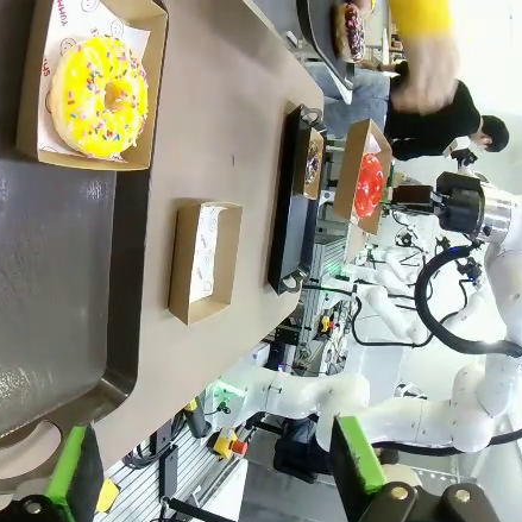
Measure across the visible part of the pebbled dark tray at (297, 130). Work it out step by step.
Physical size ≈ 40.0 cm
Opposite edges: (287, 291), (307, 108)
Size in pixels = √((307 − 287)² + (291 − 108)²) = 184 px
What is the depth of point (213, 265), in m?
0.60
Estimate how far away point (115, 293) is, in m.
0.40
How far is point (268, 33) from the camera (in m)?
0.62
